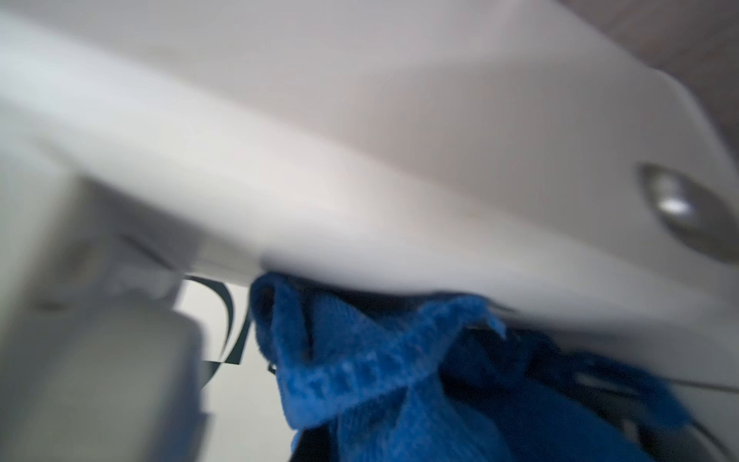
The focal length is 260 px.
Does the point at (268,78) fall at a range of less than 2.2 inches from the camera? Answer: yes
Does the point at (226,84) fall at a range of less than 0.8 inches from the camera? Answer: no
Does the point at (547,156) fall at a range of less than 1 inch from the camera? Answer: no
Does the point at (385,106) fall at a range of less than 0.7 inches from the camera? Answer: no
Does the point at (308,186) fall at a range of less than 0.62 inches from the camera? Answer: no
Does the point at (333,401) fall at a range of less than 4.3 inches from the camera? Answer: yes
